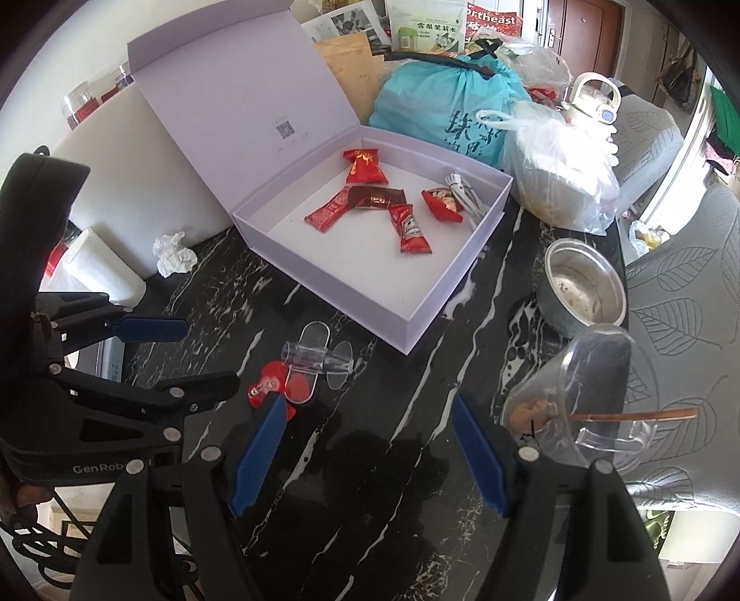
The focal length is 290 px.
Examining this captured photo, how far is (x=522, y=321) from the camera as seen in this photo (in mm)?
246

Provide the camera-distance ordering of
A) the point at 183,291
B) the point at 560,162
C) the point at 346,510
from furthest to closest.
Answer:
the point at 183,291, the point at 560,162, the point at 346,510

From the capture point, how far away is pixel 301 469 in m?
0.205

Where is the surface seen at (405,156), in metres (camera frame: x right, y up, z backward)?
(0.049, 0.216, -0.334)

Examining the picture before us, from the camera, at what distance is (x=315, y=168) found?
32.1cm

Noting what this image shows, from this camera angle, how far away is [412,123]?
11.14 inches

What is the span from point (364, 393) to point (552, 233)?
29.6 cm

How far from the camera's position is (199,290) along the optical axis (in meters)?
0.294

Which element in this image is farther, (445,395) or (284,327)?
(284,327)

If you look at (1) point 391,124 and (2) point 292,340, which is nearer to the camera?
(2) point 292,340

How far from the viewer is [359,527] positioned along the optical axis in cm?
18.2

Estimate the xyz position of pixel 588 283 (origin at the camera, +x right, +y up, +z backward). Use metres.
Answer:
(0.235, 0.038, -0.236)

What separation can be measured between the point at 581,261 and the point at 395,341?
212mm

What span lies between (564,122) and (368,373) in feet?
1.227

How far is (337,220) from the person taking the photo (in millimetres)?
315

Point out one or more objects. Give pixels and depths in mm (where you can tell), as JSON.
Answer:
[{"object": "tipped clear cup", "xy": [583, 407]}, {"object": "plastic bag", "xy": [560, 171], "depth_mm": 223}, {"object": "blue bag", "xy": [444, 107], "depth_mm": 244}]

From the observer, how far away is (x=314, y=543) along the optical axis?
0.176m

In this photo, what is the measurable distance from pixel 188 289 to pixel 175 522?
267 millimetres
